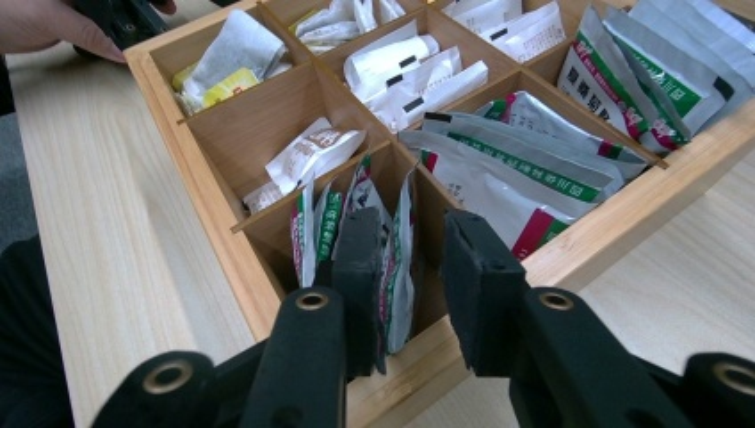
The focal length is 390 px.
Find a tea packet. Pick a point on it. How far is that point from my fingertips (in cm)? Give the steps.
Where the fingertips would meet: pixel (407, 236), depth ≈ 11.2 cm
Tea packet: pixel (520, 111), depth ≈ 16.6 cm
Forward = object depth − fingertip depth = 16.6 − 11.2 = 5.4 cm
Right of the fingertips ≈ 5.3 cm
Down from the fingertips ≈ -5.0 cm
Distance = √(forward² + right² + down²) = √(5.4² + 5.3² + (-5.0)²) = 9.1 cm
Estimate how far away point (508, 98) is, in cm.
16.2
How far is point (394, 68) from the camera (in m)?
0.20
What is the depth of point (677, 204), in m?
0.17
